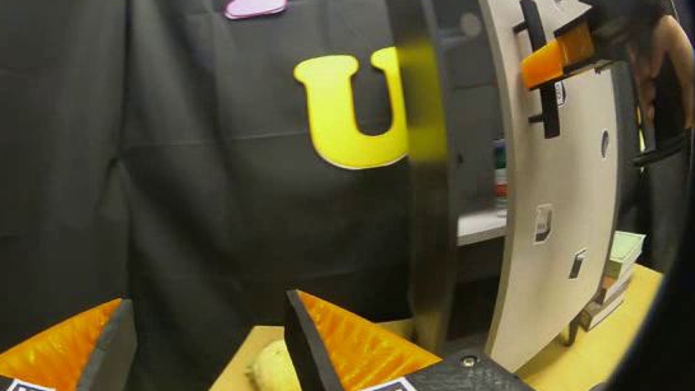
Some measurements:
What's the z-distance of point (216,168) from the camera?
That's 977 mm.
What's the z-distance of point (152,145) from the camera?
That's 981 mm.
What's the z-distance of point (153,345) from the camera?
That's 1060 mm.
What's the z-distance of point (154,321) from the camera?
That's 1041 mm.
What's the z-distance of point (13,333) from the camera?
That's 648 mm.
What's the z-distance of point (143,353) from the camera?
That's 1064 mm.
